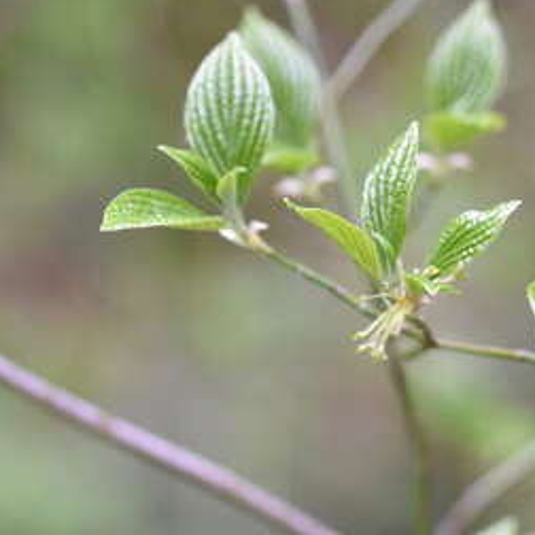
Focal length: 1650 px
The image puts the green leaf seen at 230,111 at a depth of 0.371 m.
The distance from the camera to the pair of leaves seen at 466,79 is 0.427 m.
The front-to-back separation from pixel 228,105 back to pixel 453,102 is 0.058 m.
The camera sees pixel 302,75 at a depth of 0.417 m.
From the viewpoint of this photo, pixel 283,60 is 0.417 m away.
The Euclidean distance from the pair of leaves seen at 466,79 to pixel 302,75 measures 0.043 m.
